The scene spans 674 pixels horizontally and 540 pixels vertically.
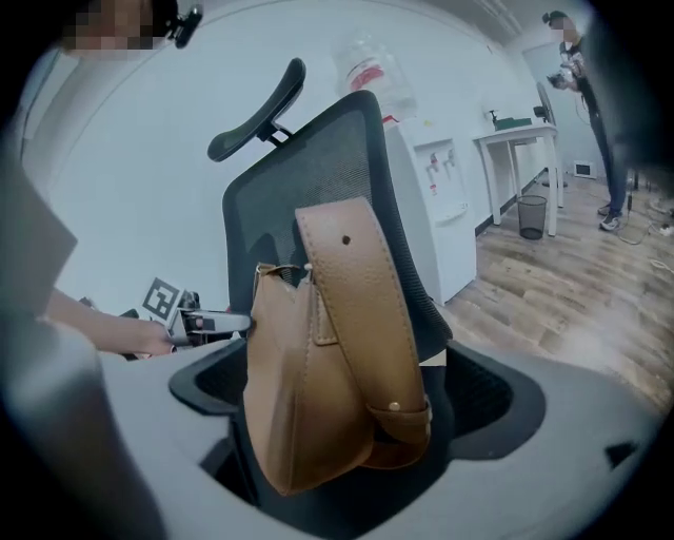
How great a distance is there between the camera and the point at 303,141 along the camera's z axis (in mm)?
328

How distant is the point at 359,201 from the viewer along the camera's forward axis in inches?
3.02

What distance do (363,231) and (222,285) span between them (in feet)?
2.71

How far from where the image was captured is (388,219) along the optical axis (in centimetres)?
21.6

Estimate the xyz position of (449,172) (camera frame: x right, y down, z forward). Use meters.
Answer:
(0.453, -0.388, 0.515)

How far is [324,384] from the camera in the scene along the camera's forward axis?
3.15 inches

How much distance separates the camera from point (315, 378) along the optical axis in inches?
3.21

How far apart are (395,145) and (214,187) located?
0.75 meters

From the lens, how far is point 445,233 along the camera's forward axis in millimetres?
595

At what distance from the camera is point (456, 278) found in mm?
700

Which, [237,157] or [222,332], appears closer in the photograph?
[222,332]

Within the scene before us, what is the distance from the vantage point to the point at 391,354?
0.07 metres

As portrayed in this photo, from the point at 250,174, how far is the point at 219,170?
283 millimetres

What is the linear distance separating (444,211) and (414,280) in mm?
567

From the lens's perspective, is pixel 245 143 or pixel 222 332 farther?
pixel 245 143

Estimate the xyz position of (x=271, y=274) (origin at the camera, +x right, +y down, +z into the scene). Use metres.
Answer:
(-0.123, 0.013, 0.279)

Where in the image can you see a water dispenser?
(443,199)

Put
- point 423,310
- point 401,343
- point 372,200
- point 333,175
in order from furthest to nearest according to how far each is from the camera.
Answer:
point 333,175 → point 372,200 → point 423,310 → point 401,343
